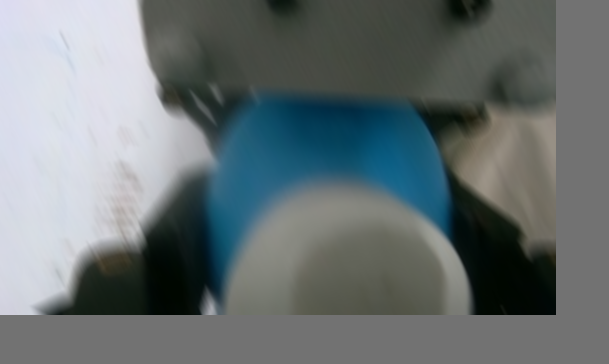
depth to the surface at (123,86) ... 342 millimeters
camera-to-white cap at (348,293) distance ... 57 millimeters
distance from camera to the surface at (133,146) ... 340 millimeters
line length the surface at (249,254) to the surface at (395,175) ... 35 millimeters
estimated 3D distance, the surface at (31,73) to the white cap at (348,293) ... 397 millimeters
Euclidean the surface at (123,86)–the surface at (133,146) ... 59 millimeters
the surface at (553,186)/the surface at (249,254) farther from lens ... The surface at (553,186)
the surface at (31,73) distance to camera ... 346 millimeters
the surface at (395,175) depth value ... 74 millimeters
